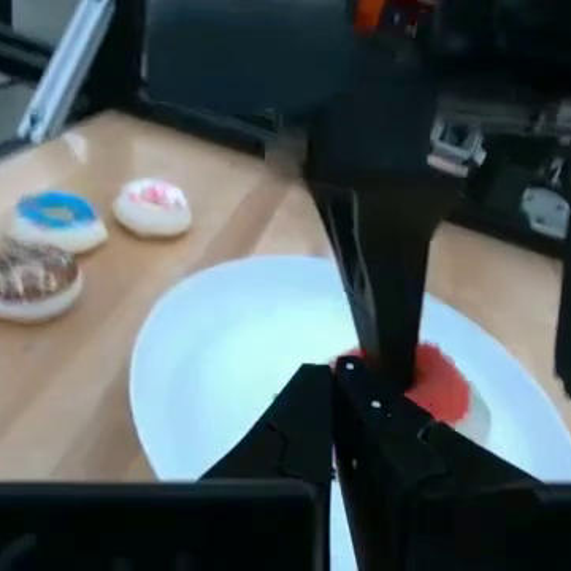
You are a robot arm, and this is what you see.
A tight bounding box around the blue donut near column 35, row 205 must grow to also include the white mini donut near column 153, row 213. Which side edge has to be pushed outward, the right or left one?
right
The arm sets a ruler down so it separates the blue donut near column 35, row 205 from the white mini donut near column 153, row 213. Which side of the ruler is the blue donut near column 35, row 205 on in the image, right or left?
left
